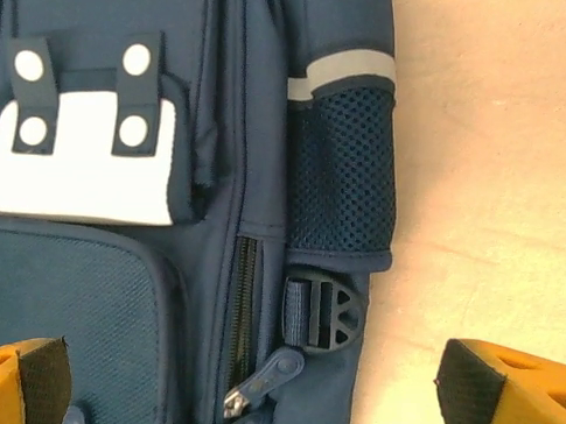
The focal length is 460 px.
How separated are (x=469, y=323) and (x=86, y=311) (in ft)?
0.524

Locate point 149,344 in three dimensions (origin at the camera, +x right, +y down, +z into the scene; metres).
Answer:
(-0.050, 0.050, 0.171)

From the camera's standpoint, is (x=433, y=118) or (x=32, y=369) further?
(x=433, y=118)

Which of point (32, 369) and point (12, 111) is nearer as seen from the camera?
point (32, 369)

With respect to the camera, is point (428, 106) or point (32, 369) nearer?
point (32, 369)

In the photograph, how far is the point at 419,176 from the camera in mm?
212

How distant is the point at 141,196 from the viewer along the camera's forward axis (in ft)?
0.619

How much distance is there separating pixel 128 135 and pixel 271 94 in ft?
0.216

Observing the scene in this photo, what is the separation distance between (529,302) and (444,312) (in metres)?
0.033

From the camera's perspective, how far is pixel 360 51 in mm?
169

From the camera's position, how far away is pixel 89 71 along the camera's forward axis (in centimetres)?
20.7

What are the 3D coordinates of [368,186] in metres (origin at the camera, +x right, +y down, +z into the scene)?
(0.031, -0.009, 0.169)

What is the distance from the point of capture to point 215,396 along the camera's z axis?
182 mm

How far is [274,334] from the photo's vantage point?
18.2 centimetres

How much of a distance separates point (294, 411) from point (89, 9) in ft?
0.676

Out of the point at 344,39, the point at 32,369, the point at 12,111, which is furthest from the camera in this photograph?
the point at 12,111

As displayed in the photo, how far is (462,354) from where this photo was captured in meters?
0.087

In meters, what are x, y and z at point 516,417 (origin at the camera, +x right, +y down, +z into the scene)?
(0.035, 0.031, 0.071)

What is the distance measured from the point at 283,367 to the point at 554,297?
0.111 meters

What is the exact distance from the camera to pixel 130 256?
179 mm

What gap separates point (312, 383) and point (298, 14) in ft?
0.481

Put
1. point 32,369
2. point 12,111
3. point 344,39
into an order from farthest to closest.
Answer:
point 12,111
point 344,39
point 32,369

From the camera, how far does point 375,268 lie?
6.99 inches
